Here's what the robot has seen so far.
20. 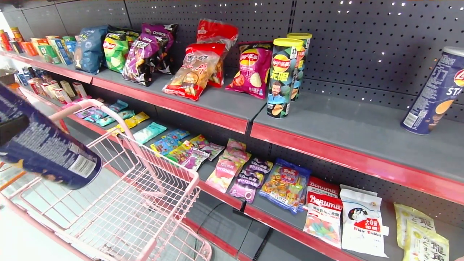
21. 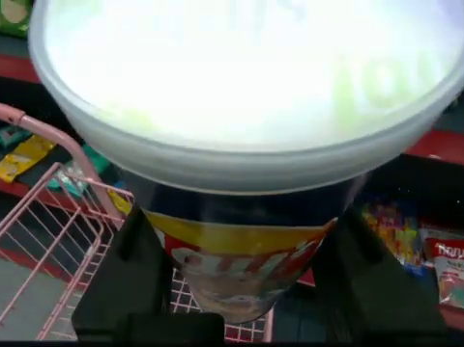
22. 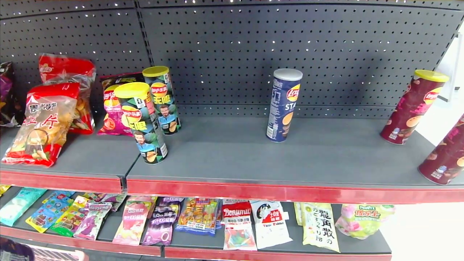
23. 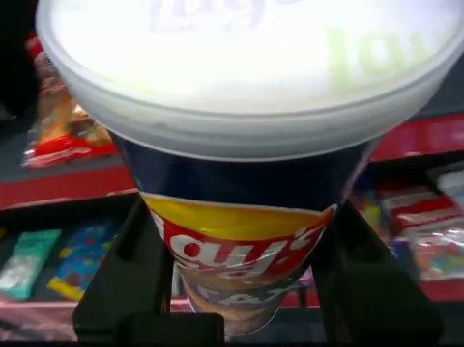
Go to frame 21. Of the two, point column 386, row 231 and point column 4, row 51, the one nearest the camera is point column 4, row 51.
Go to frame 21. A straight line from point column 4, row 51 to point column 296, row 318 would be 109cm long.
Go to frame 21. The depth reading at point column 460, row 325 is 71cm.
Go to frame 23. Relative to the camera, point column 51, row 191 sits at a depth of 45cm.
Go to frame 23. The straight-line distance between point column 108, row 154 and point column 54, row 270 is 61cm.
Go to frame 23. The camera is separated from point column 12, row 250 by 93cm.
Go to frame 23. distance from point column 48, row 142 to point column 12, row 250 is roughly 68cm
